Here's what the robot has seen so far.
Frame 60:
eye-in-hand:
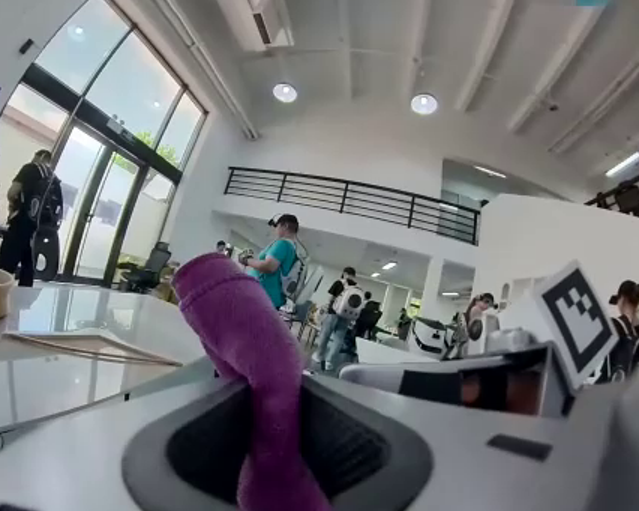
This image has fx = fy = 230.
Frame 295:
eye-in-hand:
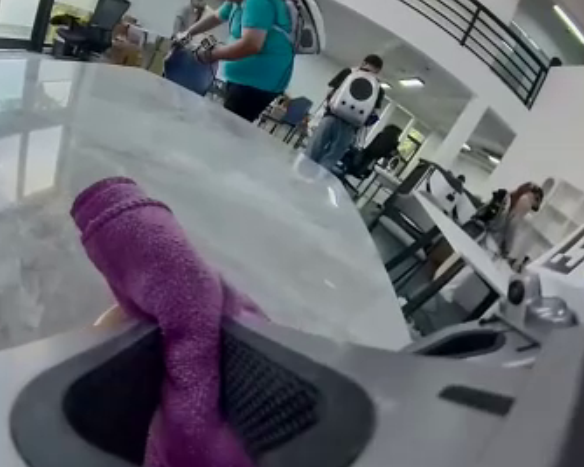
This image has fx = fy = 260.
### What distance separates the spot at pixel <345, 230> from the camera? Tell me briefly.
1.5 feet.

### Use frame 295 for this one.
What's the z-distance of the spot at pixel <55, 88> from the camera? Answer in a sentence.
The spot at pixel <55, 88> sits about 0.8 feet away.

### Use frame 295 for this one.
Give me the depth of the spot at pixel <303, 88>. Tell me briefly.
Maybe 18.9 feet.

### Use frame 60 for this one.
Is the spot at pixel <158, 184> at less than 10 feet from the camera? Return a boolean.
False

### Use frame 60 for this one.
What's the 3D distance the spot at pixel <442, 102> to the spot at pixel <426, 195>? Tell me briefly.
roughly 8.9 feet

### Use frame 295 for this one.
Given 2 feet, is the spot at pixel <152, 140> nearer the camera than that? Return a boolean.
True

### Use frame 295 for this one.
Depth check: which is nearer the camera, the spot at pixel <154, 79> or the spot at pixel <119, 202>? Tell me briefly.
Looks like the spot at pixel <119, 202>.

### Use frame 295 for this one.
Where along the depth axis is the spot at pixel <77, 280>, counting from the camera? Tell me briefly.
Close to 0.4 feet.

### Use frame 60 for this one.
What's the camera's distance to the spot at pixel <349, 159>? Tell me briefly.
18.2 feet from the camera.

